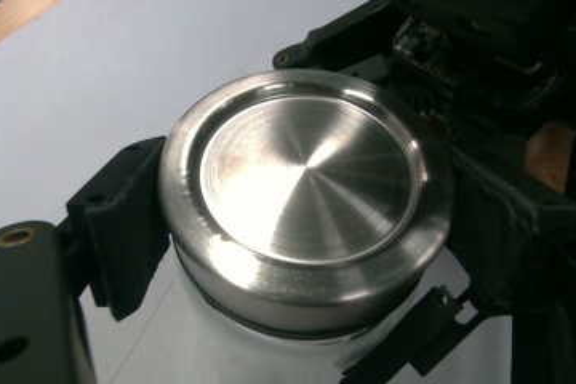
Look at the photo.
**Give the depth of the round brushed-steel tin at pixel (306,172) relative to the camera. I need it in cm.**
8.8 centimeters

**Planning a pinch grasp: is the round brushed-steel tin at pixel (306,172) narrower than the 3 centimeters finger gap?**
No

